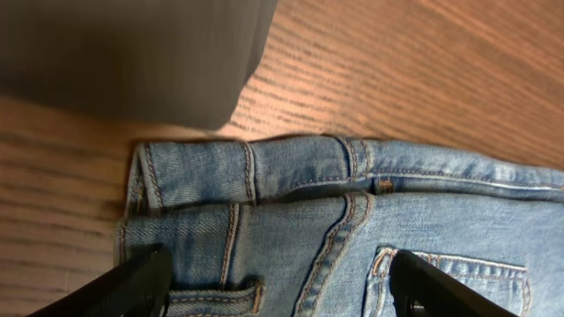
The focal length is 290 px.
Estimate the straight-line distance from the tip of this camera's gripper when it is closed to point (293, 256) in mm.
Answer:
31

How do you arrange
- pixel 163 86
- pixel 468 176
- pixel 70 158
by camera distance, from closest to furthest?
pixel 163 86 → pixel 70 158 → pixel 468 176

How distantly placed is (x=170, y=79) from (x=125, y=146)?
0.044 meters

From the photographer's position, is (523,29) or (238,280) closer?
(238,280)

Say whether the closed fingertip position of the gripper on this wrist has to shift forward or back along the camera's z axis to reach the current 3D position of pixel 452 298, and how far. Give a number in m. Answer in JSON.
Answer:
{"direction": "back", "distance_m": 0.032}

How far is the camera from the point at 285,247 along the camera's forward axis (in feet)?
0.403

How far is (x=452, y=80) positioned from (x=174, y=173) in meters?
0.146

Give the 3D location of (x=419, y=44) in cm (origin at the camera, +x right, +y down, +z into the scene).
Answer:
(6.8, -5.7, 14.2)

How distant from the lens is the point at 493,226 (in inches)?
6.56

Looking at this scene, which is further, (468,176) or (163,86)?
(468,176)

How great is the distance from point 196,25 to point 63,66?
3.4cm

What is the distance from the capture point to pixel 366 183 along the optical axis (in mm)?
138

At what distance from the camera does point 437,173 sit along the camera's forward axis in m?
0.151

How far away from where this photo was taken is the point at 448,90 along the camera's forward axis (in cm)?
15.2

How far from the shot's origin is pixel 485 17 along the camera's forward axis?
151 mm

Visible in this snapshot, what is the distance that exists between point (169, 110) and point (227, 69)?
0.022 metres

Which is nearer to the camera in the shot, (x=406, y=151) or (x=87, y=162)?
(x=87, y=162)

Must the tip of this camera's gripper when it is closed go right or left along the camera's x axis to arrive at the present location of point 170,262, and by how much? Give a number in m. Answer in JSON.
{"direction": "left", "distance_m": 0.039}

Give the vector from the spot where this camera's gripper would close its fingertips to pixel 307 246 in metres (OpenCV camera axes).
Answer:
(0.011, 0.005, 0.031)

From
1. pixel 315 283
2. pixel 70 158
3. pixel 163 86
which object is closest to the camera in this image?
pixel 163 86

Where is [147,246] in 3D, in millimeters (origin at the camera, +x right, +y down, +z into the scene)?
(-50, 32, 104)

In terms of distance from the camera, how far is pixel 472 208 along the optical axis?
0.159 meters

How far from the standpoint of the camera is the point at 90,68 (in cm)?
7.3

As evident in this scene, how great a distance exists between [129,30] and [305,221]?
0.306ft

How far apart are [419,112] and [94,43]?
14.1 cm

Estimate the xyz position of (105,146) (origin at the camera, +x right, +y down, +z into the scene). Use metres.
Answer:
(-0.067, -0.005, 0.106)

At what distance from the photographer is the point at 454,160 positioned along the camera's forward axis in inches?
6.00
